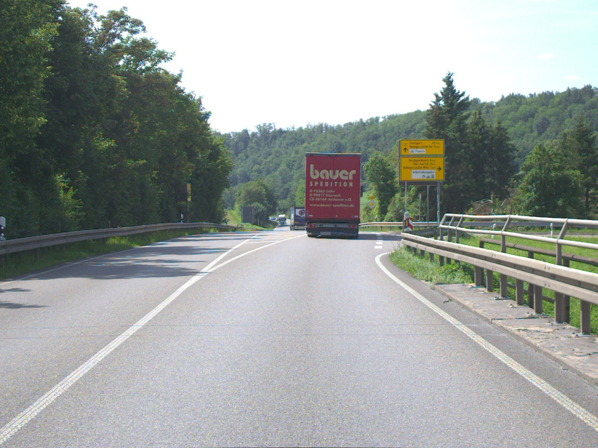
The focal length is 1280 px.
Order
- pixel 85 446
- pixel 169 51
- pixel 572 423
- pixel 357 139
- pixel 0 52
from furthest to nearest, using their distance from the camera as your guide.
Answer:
pixel 169 51, pixel 357 139, pixel 0 52, pixel 572 423, pixel 85 446

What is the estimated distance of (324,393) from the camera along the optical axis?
10.3 meters

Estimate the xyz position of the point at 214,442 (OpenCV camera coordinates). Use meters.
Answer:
(-0.54, 1.39, 8.21)

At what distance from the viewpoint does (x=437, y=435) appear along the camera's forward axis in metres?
8.49

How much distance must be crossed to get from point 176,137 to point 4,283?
5398 cm

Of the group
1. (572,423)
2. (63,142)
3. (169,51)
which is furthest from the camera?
(169,51)

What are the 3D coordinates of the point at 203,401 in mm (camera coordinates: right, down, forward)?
(-744, 1368, 9955)

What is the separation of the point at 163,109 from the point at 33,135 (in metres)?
34.8

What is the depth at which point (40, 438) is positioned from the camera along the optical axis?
8.34 m

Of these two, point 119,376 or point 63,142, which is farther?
point 63,142

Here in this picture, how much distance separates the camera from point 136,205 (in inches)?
2396

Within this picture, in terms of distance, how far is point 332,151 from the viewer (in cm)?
5832

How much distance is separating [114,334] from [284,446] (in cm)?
724

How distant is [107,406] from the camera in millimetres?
9726

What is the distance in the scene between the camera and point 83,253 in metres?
36.9

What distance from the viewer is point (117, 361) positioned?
12.3m

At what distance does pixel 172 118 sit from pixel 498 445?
206 feet

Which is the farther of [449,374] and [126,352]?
[126,352]

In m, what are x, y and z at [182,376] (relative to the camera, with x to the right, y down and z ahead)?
(-1.03, 1.34, 11.33)

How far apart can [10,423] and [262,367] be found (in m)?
3.54

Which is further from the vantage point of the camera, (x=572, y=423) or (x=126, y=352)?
(x=126, y=352)

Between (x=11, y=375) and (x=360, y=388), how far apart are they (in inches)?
125

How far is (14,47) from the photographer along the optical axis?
30.6 meters
